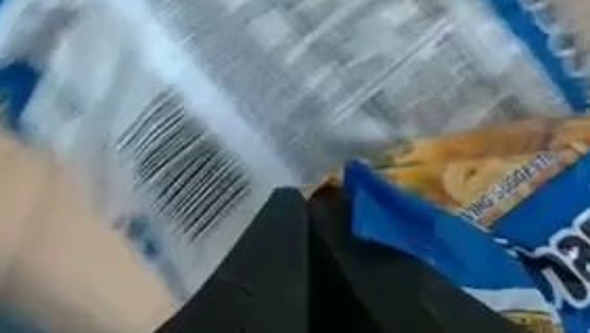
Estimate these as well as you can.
Operator: Where along the depth axis is the spot at [511, 19], counting from the camera? A rough figure will do.
Robot: Approximately 14cm.
Operator: Where along the depth axis is the spot at [402, 313], counting from the camera? A rough figure will do.
Robot: Approximately 7cm.
Operator: Where along the depth axis is the spot at [522, 187], counting from the camera? A rough figure will do.
Robot: Approximately 11cm.
Operator: Where along the depth axis is the spot at [530, 156], counting from the camera? A rough figure will do.
Robot: Approximately 11cm.
Operator: Where along the depth axis is the spot at [586, 208], counting from the camera? A rough figure will do.
Robot: Approximately 11cm.
Operator: Where along the depth axis is the spot at [538, 264], counting from the camera? A rough figure will do.
Robot: Approximately 10cm.
